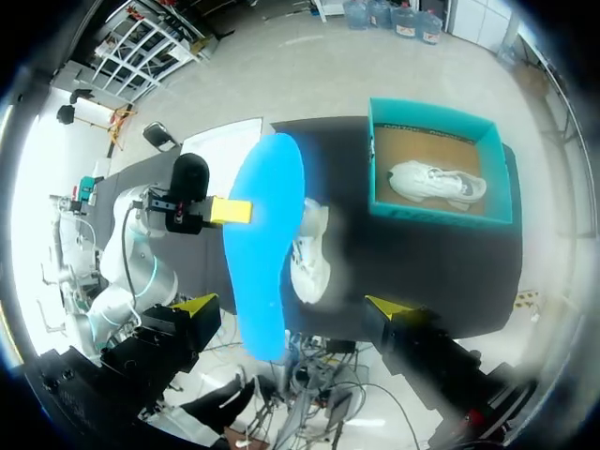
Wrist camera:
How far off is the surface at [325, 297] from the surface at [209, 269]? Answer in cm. It's about 44.5 centimetres.
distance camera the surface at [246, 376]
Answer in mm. Around 1487 millimetres.
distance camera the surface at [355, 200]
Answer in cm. Around 54.5 centimetres.
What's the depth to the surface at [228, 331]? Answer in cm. That's 159.1 centimetres.
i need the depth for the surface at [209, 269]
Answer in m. 0.702 metres from the camera.
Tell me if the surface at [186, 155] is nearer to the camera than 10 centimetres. No
